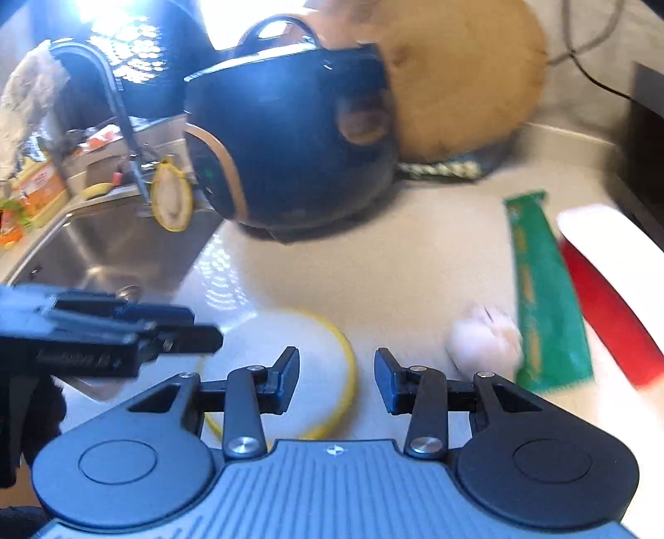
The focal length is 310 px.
Question: Which of the spot at pixel (359, 26) and the spot at pixel (566, 323) is the camera farther from?
Answer: the spot at pixel (359, 26)

Question: Depth-wise, which is further back, the spot at pixel (147, 193) or the spot at pixel (204, 106)?
Answer: the spot at pixel (147, 193)

Question: In this picture, how far from the camera is the spot at pixel (190, 276)? Use centimetres.
Answer: 31.1 cm

Question: Next: the spot at pixel (108, 84) or the spot at pixel (339, 62), which is closer to the camera?
Answer: the spot at pixel (339, 62)

Question: Say how far the spot at pixel (339, 62) is from the spot at pixel (204, 106). Use centimetres.
Answer: 12.3 cm

